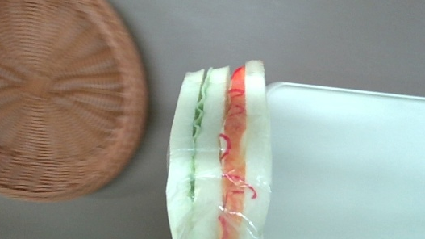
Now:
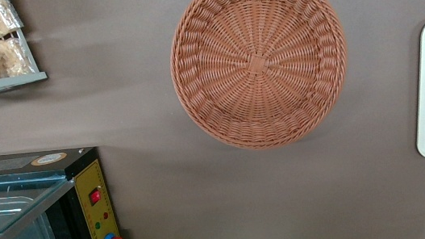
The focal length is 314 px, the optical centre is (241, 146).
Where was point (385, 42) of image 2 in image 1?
hidden
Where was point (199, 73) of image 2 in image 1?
out of view
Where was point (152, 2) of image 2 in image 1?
out of view
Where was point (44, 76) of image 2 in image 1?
out of view
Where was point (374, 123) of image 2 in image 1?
hidden
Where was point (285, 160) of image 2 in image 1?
[77, 217]
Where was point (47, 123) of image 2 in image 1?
out of view
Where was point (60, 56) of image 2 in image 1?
out of view
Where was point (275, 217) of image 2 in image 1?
out of view
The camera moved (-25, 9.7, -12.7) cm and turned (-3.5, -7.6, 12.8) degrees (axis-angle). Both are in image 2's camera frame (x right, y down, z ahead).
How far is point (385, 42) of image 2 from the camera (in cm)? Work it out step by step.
Match in image 1: hidden, so can't triangulate
Depth by eye ≈ 55.5 cm
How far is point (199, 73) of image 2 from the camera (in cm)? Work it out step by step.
Match in image 1: out of view, so can't triangulate
Depth by eye ≈ 57.2 cm
